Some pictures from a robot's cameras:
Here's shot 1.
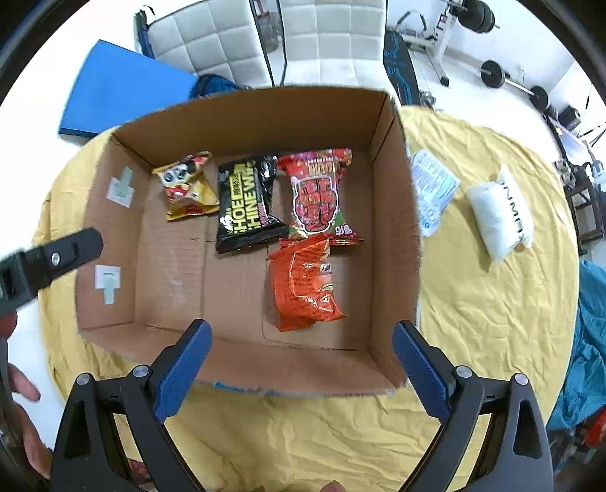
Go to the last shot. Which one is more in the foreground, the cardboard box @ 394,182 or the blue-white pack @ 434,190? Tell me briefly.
The cardboard box.
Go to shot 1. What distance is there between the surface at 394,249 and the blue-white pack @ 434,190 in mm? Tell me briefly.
Looks like 111mm.
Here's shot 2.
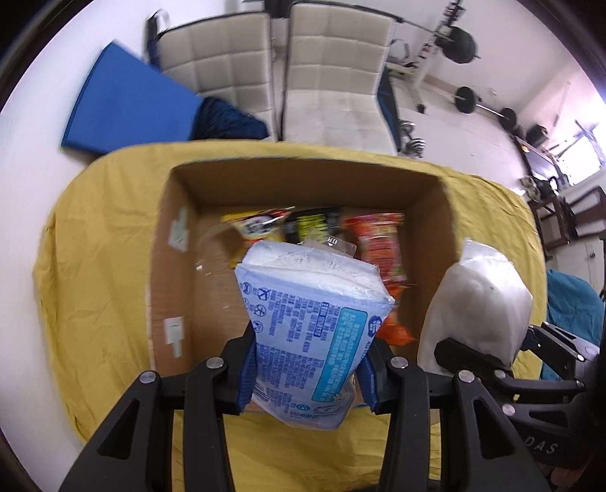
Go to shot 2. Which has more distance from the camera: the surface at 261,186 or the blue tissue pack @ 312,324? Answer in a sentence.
The surface at 261,186, it's more distant.
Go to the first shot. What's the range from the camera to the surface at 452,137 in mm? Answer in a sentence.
The surface at 452,137 sits about 266mm away.
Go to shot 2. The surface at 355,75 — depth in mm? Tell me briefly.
Roughly 718mm.
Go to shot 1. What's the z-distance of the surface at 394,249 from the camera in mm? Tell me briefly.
Estimated at 188mm.
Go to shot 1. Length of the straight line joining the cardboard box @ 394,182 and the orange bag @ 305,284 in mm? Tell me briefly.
~119mm
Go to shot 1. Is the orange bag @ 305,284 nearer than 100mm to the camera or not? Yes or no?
no
